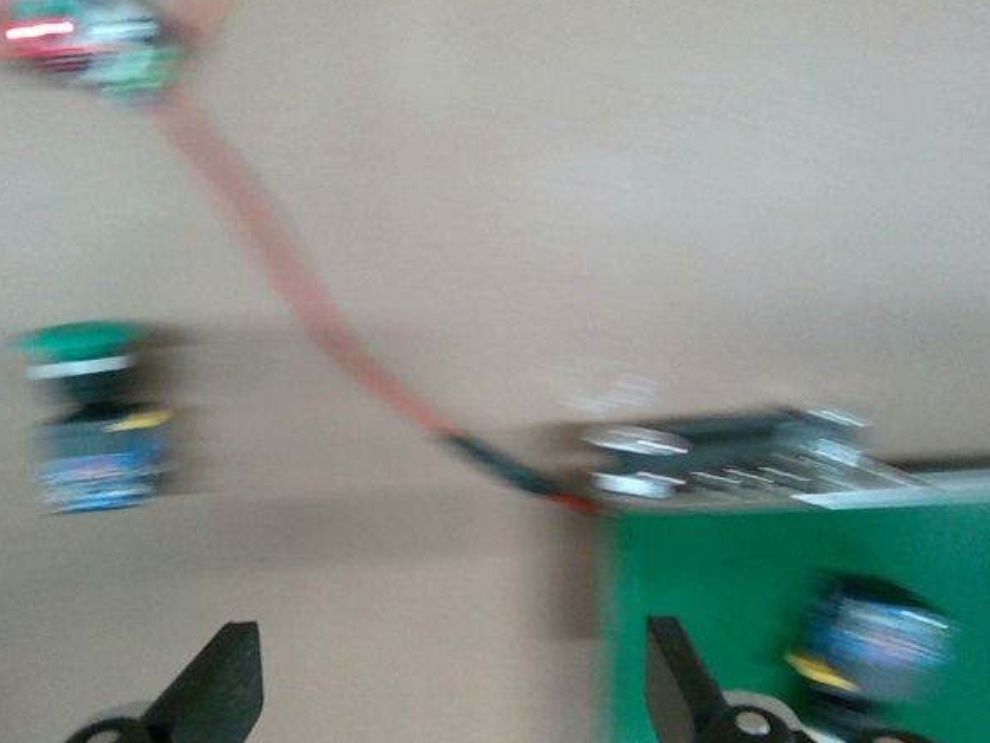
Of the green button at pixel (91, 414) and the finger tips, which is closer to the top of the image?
The green button at pixel (91, 414).
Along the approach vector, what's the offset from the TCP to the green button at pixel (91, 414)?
Approx. 10.9 cm.
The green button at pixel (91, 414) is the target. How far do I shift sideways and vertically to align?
Left 15.9 cm, up 4.2 cm.
